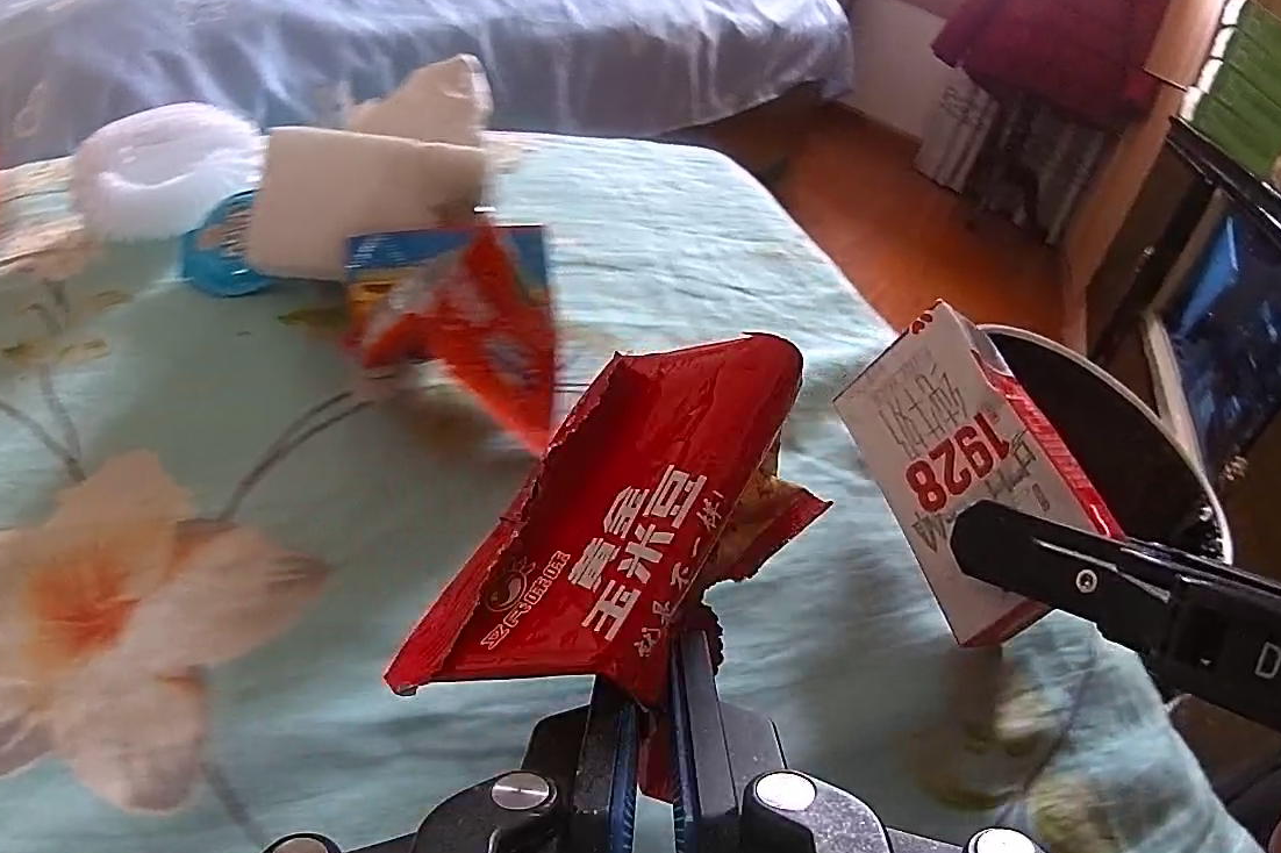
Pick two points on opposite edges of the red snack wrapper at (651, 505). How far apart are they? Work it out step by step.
Actual size ≈ 6.5 cm
Endpoints: (527, 678), (774, 335)
Apparent size = √((774 − 527)² + (678 − 335)²) = 423 px
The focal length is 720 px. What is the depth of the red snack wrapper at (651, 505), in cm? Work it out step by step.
Distance from the camera = focal length × actual size / apparent size = 720 × 6.5 / 423 = 11.1 cm
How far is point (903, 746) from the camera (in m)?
0.16
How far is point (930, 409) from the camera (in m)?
0.18
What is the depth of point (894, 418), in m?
0.19
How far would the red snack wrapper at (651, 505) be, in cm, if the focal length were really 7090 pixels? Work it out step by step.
Distance from the camera = focal length × actual size / apparent size = 7090 × 6.5 / 423 = 108.9 cm
